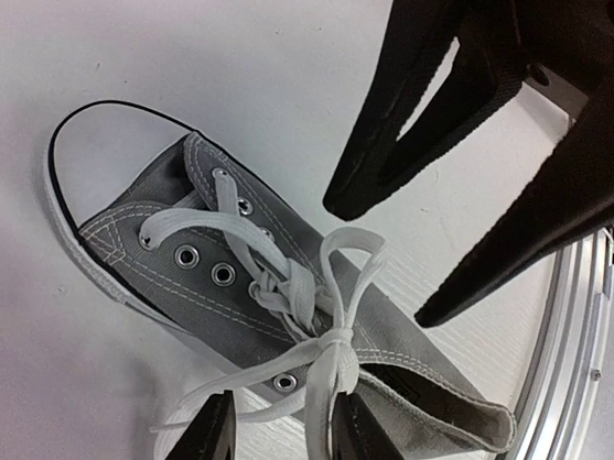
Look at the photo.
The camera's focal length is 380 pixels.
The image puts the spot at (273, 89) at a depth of 0.238 m.
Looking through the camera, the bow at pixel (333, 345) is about 0.115 m away.
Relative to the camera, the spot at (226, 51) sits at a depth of 0.235 m.
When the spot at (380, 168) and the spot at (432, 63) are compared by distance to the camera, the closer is the spot at (432, 63).
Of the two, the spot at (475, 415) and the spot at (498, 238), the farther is the spot at (475, 415).
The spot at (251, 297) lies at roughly 0.149 m from the camera.
